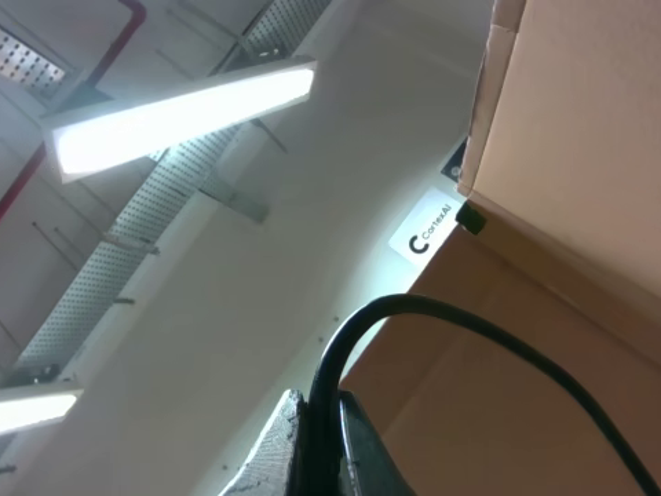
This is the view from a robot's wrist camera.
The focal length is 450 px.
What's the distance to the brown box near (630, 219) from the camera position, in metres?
0.68 meters
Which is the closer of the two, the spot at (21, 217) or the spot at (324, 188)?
the spot at (21, 217)
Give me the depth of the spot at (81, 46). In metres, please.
1.71 meters
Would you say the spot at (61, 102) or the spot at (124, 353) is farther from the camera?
the spot at (124, 353)
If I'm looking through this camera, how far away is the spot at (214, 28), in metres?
1.99 meters
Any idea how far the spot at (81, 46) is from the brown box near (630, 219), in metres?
1.91 meters
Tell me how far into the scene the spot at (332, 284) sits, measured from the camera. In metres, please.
2.54 meters
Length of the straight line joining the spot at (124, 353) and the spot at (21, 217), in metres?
1.14 meters
